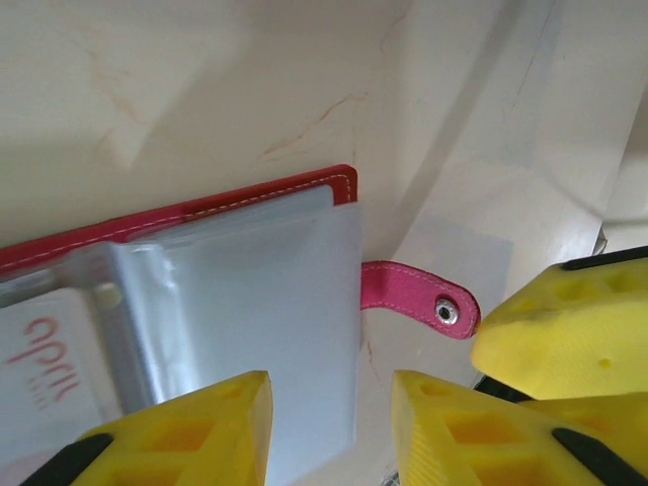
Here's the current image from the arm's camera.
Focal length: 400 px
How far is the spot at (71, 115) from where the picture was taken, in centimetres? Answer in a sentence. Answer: The range from the camera to the spot at (71, 115) is 7.4 centimetres.
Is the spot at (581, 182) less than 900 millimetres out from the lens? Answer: yes
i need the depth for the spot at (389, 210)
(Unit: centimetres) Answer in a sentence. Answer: The estimated depth of the spot at (389, 210) from the camera is 15.6 centimetres.
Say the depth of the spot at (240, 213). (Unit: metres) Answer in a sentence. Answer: The estimated depth of the spot at (240, 213) from the camera is 0.103 metres.
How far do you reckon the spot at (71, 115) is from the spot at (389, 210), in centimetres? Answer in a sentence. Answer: The distance from the spot at (71, 115) to the spot at (389, 210) is 11.0 centimetres.
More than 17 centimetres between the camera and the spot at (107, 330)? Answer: no
